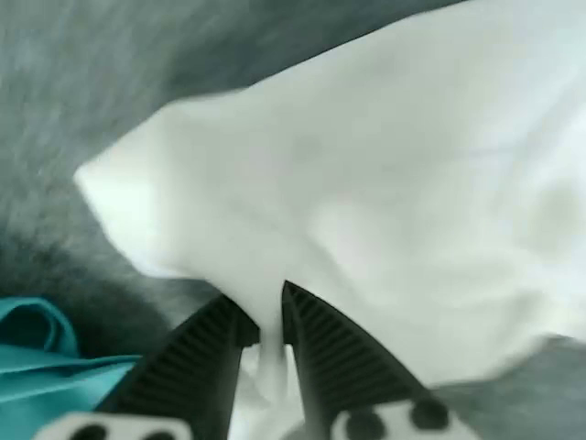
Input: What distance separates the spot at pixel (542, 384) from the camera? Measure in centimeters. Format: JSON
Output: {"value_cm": 18}
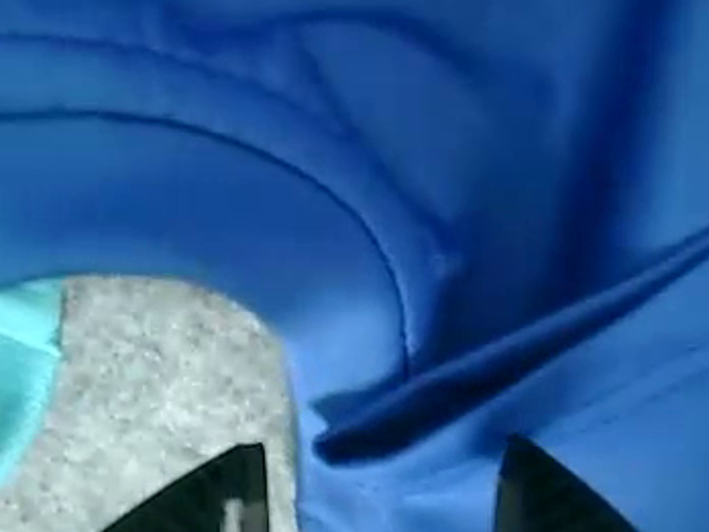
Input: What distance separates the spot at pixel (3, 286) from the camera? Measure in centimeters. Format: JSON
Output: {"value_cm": 11}
